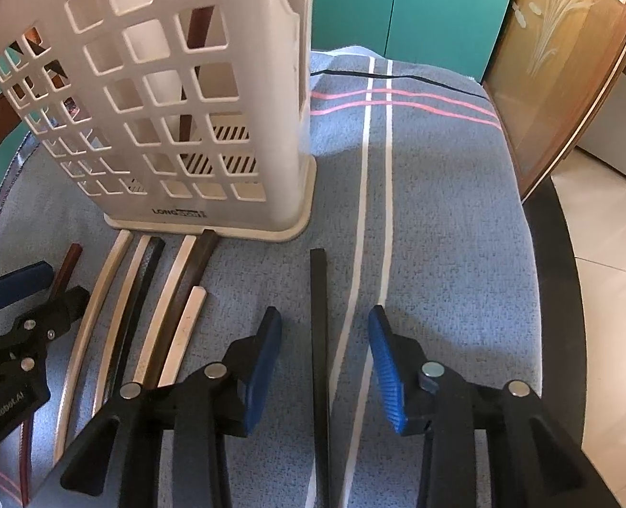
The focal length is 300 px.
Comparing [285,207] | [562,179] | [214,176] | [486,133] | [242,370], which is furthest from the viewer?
[562,179]

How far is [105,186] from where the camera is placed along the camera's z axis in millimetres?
121

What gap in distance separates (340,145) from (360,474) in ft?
0.552

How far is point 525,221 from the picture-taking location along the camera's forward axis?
0.423 feet

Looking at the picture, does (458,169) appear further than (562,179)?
No

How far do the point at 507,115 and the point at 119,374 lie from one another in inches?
43.68

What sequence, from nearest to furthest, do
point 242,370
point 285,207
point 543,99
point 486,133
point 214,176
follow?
1. point 242,370
2. point 214,176
3. point 285,207
4. point 486,133
5. point 543,99

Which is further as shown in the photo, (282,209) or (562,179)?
(562,179)

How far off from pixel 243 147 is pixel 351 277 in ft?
0.237

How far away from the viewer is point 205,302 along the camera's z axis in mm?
129

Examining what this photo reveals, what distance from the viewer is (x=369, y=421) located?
0.103m

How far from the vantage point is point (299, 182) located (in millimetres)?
128

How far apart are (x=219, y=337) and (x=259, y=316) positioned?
21mm

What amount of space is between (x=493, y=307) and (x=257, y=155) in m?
0.117

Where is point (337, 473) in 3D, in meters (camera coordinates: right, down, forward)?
(0.009, 0.088, 0.094)

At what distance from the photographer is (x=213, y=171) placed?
104mm

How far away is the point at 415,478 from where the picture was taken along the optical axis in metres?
0.089

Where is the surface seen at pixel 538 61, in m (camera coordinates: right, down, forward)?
(0.650, -0.553, 0.519)

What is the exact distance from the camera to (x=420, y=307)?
0.120 m

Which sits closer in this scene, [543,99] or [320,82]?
[320,82]

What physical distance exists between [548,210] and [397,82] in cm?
84.1

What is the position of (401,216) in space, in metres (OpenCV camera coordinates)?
(0.043, -0.018, 0.138)

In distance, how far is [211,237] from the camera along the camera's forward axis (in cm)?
14.1
